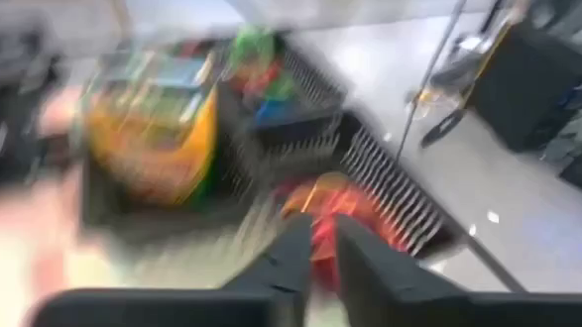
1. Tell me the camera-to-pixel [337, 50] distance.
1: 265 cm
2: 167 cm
1: 265 cm
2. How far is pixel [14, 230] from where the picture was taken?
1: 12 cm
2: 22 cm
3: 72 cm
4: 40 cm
4: 40 cm
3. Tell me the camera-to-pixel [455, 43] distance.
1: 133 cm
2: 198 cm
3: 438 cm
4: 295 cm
4: 295 cm
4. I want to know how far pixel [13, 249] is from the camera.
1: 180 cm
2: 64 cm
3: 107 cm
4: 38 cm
4: 38 cm
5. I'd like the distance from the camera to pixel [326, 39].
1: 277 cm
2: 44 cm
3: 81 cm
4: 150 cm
1: 277 cm
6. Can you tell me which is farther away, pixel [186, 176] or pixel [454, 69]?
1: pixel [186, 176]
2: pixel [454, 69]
2: pixel [454, 69]
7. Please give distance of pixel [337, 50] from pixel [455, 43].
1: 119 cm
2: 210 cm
1: 119 cm
